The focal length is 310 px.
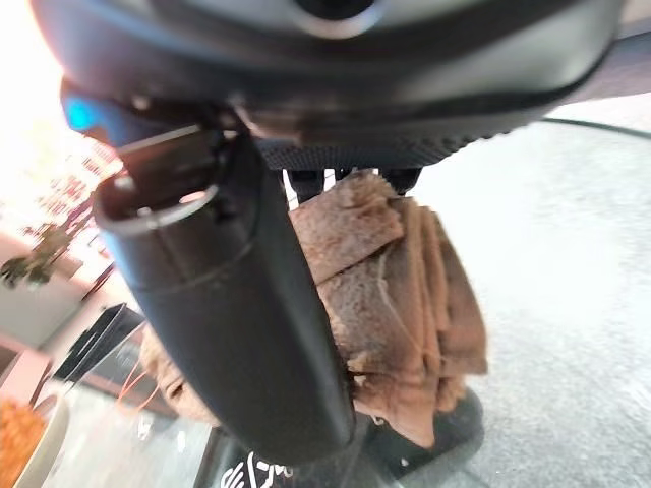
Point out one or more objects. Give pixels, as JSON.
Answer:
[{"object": "brown cloth", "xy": [397, 295]}]

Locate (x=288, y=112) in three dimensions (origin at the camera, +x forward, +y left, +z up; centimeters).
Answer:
(5.4, 0.6, 2.5)

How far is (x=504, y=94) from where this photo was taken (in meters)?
0.052

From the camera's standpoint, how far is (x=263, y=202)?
0.198 ft

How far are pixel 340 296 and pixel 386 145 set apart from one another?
0.048 m

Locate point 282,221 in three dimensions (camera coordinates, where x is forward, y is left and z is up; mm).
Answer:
(66, 9, 7)

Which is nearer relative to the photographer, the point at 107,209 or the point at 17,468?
the point at 107,209

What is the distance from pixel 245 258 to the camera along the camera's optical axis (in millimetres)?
56

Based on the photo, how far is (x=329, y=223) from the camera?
97 mm

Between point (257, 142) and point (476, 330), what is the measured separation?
0.291ft

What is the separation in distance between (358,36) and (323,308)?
2.34 inches

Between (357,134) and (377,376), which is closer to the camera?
(357,134)

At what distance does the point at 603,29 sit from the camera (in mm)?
47

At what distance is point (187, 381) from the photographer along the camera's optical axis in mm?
67

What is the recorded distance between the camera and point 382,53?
0.046 meters

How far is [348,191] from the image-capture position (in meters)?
0.096

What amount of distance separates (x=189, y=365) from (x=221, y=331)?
0.011 metres
